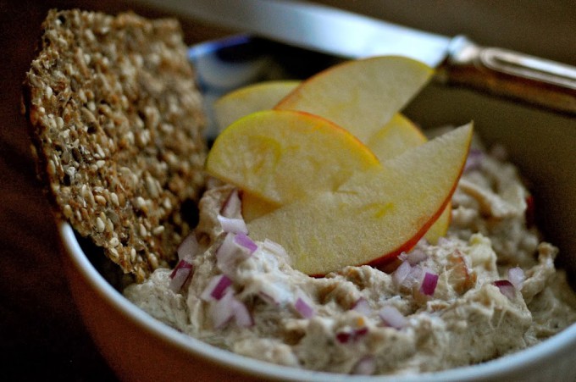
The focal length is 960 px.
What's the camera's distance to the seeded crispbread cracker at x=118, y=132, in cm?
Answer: approx. 25.8 cm
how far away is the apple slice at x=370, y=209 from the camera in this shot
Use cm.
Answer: approx. 24.5 cm
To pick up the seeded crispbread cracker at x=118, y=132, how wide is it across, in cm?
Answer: approx. 4.6 cm
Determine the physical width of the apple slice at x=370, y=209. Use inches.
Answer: approx. 0.9 in
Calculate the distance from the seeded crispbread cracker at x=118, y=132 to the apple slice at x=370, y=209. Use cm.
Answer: approx. 7.1 cm
